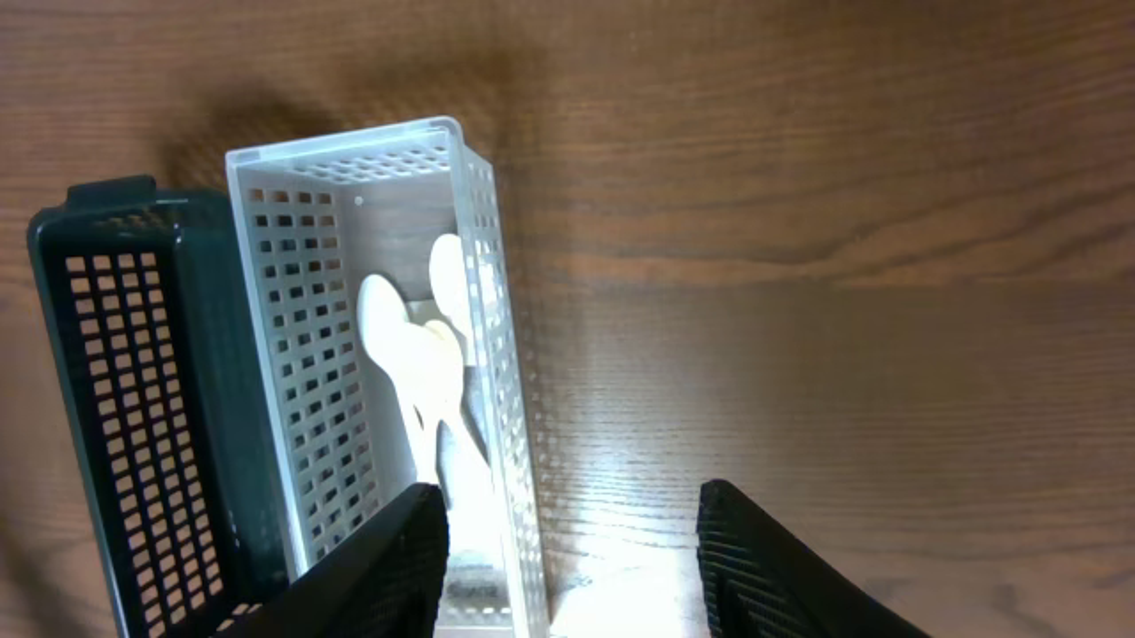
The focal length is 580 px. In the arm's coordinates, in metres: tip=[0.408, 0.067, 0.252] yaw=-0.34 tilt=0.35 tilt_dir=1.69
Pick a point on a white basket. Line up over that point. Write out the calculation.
White basket: at (348, 197)
Where the gripper would land: (632, 324)
Error right in the image ≈ -0.180 m
Error up in the image ≈ 0.077 m
Image right, in the arm's axes = (cos(yaw), sin(yaw)) = (cos(-0.34), sin(-0.34)) = (0.943, -0.333)
Image up, in the arm's axes = (-sin(yaw), cos(yaw)) = (0.333, 0.943)
Move = error right * image right + error up * image up = -0.180 * (0.943, -0.333) + 0.077 * (0.333, 0.943) = (-0.144, 0.133) m
New position = tip + move = (0.408, 0.067) + (-0.144, 0.133) = (0.264, 0.200) m
Length of the move = sqrt((-0.144)^2 + 0.133^2) = 0.196 m
Already lined up (within 0.02 m)? 0.196 >= 0.02, so no
